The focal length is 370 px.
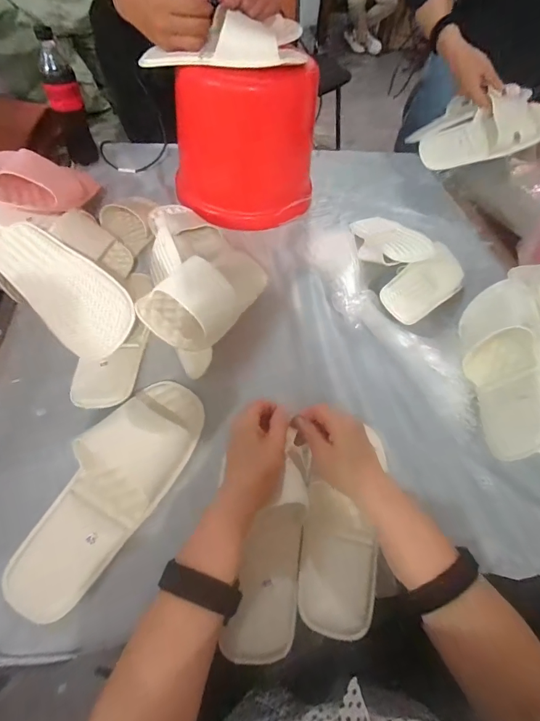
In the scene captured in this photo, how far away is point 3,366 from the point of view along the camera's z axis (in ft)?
1.715

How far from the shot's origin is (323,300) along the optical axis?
0.634 meters

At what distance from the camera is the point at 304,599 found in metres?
0.385

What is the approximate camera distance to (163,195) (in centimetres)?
79.4

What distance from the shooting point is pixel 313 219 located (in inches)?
30.63

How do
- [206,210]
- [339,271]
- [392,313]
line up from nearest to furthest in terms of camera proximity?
[392,313], [339,271], [206,210]

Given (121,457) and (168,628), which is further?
(121,457)

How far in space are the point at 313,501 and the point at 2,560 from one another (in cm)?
33.7

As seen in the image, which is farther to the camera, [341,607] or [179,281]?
[179,281]

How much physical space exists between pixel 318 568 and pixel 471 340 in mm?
379

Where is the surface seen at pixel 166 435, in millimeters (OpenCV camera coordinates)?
(-123, 88, 451)

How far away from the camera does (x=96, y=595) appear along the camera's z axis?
0.393 m

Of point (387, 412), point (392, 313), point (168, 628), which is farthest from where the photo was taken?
point (392, 313)

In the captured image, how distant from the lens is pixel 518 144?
772 millimetres

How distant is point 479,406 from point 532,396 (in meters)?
0.065

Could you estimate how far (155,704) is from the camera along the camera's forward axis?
0.278m

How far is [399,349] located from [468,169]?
64.5 cm

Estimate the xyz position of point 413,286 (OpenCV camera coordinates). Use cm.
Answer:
(23.5, -12.3, 60.4)

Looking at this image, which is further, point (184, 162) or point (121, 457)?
point (184, 162)

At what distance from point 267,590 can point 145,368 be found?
0.318m

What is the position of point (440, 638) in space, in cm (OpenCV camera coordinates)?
(15.0, 24.2, 33.7)

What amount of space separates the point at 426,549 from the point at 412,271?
43.3 cm

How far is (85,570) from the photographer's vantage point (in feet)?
1.295
